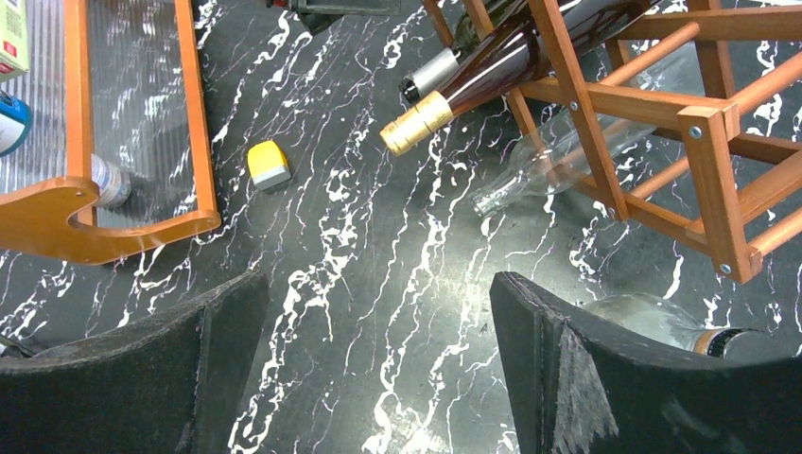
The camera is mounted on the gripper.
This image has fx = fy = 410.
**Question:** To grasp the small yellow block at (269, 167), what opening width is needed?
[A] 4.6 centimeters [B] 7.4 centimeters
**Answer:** [A] 4.6 centimeters

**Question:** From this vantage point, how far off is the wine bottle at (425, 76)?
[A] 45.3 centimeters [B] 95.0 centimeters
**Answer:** [A] 45.3 centimeters

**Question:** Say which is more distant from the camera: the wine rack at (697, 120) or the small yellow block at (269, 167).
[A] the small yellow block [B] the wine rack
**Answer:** [A] the small yellow block

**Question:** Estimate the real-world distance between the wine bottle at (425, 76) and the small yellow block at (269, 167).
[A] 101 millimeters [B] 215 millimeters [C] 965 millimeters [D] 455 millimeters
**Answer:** [B] 215 millimeters

